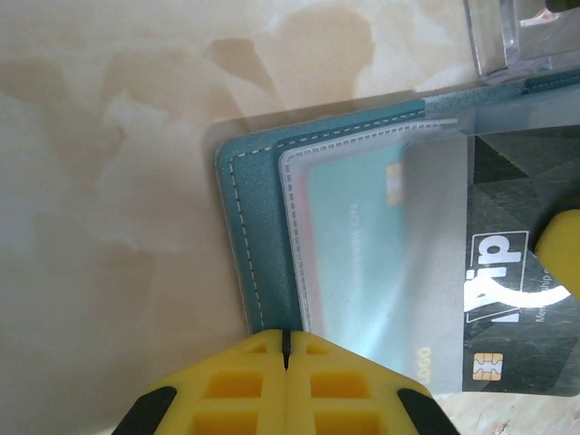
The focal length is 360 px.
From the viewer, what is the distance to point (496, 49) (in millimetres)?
104

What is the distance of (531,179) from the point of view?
0.291ft

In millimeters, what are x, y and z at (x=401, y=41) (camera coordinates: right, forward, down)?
(30, 88, -45)

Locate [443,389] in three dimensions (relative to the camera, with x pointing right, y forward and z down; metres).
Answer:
(0.052, 0.114, 0.055)

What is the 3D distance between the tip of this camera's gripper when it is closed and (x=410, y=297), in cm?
3.8

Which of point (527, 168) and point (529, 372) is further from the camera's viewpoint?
point (529, 372)

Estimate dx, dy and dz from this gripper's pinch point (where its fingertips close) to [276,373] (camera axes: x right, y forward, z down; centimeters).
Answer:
(-0.2, -2.5, -0.5)

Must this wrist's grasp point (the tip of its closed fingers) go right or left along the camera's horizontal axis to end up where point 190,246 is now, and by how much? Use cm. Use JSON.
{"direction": "left", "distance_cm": 2.2}

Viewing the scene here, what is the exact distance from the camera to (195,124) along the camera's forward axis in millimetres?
72

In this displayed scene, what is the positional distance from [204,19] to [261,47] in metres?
0.012

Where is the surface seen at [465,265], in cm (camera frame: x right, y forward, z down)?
(5.1, 9.9, 1.3)

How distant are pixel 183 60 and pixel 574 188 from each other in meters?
0.097

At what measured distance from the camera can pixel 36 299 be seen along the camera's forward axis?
0.068 m

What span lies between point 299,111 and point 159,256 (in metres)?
0.045

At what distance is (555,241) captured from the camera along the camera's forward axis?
0.296ft

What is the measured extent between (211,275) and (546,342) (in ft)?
0.328

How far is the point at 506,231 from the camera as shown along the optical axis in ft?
0.311

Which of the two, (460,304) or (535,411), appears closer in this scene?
(460,304)

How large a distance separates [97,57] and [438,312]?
0.344ft

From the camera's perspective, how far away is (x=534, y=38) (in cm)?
11.0

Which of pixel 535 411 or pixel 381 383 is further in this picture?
pixel 535 411

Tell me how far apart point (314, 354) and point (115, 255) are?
0.156ft

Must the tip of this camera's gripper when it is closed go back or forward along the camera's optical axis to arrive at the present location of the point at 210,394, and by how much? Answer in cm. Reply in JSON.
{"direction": "back", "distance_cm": 2.7}

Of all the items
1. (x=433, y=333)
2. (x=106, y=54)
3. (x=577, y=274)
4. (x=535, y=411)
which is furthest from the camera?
(x=535, y=411)

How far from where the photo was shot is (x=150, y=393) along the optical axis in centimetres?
6.1

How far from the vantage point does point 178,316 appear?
83 mm

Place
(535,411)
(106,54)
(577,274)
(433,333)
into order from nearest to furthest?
(106,54)
(577,274)
(433,333)
(535,411)
